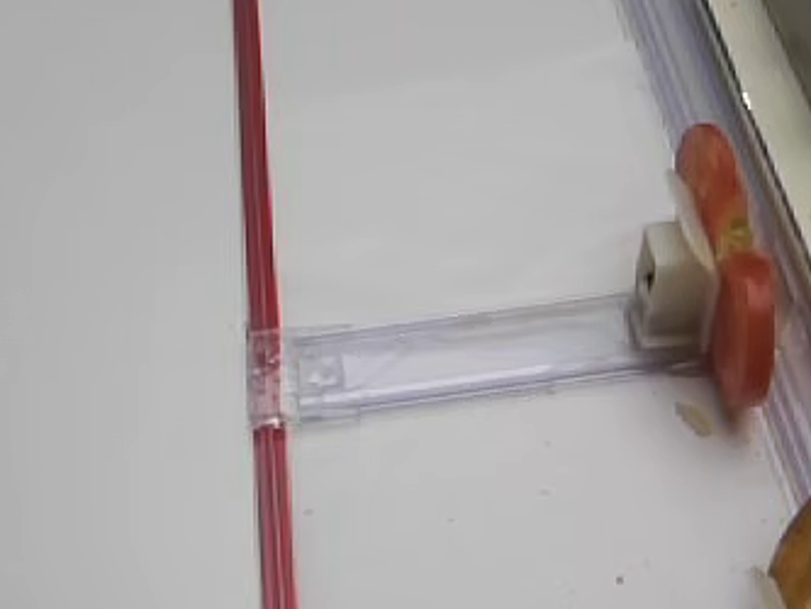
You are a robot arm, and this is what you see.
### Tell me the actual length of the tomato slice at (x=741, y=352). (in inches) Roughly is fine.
I'd guess 2 in.

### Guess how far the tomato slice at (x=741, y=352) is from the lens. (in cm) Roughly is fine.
Approximately 35 cm.

